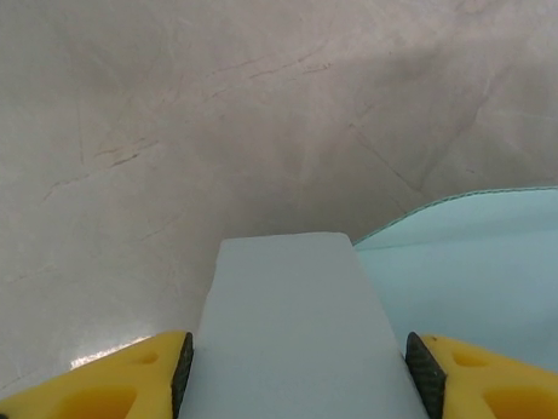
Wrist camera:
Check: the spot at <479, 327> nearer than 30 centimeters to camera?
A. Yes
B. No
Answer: A
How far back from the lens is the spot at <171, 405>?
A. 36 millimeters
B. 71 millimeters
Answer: B
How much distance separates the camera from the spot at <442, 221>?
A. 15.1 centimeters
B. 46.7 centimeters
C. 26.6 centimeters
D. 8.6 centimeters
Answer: A
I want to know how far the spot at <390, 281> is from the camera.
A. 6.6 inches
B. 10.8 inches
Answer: A
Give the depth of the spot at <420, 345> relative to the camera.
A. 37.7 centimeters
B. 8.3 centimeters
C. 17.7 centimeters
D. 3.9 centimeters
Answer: B
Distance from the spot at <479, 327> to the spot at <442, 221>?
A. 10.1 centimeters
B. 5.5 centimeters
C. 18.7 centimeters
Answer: B
